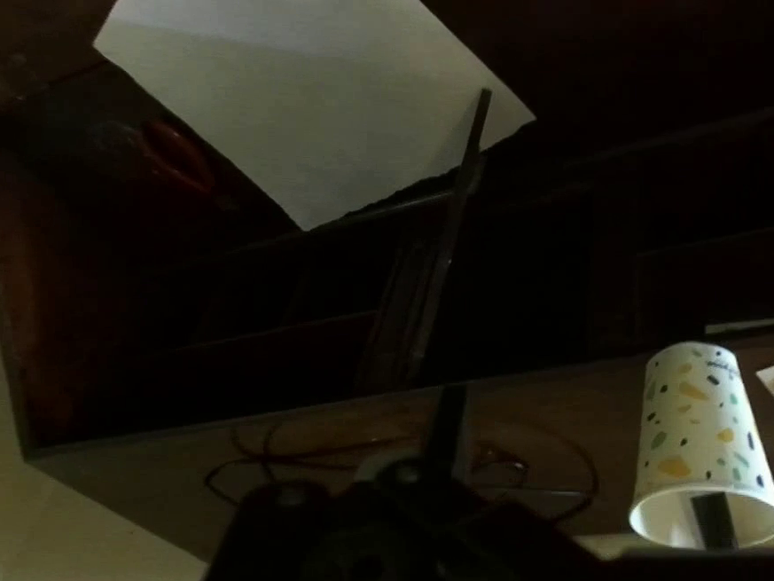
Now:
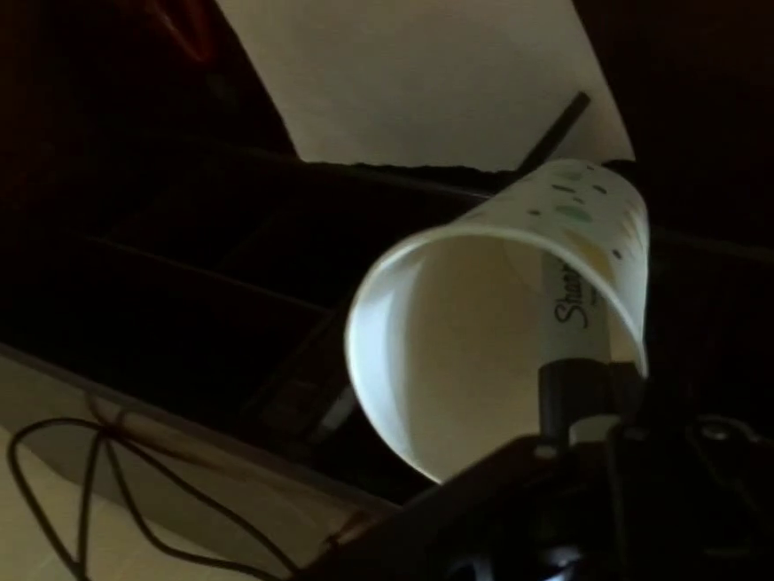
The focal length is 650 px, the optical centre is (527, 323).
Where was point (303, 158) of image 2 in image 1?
[303, 228]
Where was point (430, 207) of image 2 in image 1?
[411, 219]
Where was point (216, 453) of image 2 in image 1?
[350, 418]
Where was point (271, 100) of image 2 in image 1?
[266, 196]
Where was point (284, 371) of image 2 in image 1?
[368, 353]
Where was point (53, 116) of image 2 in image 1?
[102, 282]
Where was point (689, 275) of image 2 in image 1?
[606, 180]
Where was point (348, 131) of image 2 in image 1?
[331, 192]
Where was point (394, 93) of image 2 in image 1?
[355, 148]
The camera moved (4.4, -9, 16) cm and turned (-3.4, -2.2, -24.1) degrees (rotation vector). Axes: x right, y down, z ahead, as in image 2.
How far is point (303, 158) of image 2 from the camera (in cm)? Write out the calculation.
In image 1: (303, 228)
Lens distortion: small
With the camera's turn undone = (303, 228) rotated by (3.4, 2.2, 24.1) degrees = (393, 112)
Disparity in x = 393 - 303 = 90 px
Pixels from centre = 393 - 527 = -134 px
Depth = (focal length * move right - pixels from centre * move ahead) / disparity = (650 * 4.4 - (-134) * 16) / 90 = (2860 - (-2144)) / 90 = 5004 / 90 = 55.6 cm
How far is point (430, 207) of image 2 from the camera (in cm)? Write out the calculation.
In image 1: (411, 219)
Lens distortion: small
With the camera's turn undone = (411, 219) rotated by (3.4, 2.2, 24.1) degrees = (495, 147)
Disparity in x = 495 - 430 = 65 px
Pixels from centre = 495 - 527 = -32 px
Depth = (focal length * move right - pixels from centre * move ahead) / disparity = (650 * 4.4 - (-32) * 16) / 65 = (2860 - (-512)) / 65 = 3372 / 65 = 51.9 cm
